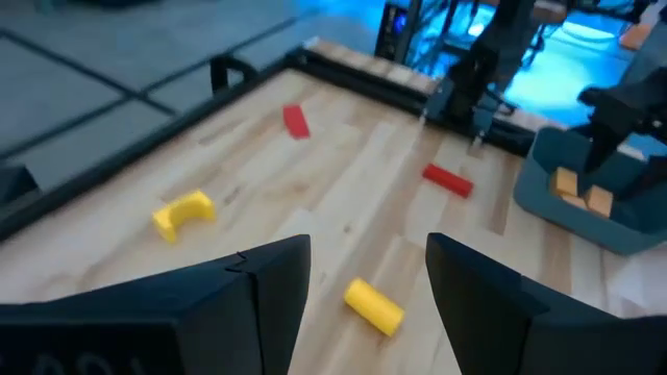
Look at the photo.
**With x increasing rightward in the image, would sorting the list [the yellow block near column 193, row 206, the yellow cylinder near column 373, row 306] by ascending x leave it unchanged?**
yes

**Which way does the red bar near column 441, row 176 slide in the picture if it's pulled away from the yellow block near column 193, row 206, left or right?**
right

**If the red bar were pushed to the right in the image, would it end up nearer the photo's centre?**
no

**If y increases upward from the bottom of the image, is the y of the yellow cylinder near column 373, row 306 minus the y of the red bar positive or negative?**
negative

